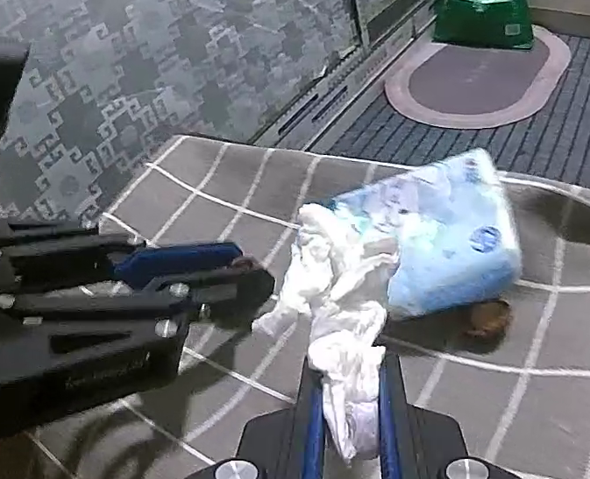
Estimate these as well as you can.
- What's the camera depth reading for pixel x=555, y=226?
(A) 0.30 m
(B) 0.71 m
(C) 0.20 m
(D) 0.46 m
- (C)
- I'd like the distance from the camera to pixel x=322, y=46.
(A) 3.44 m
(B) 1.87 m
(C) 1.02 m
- (C)
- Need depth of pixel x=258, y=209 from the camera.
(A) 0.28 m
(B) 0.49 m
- (A)
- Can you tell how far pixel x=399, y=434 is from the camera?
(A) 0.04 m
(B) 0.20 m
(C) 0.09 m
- (C)
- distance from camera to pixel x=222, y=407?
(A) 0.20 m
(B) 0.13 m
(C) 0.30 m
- (A)
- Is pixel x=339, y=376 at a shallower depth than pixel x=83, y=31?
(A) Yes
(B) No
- (A)
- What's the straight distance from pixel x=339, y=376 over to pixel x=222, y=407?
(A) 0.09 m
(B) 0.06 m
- (A)
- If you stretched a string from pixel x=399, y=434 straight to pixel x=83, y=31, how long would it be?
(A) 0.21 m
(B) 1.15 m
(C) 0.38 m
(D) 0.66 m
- (D)
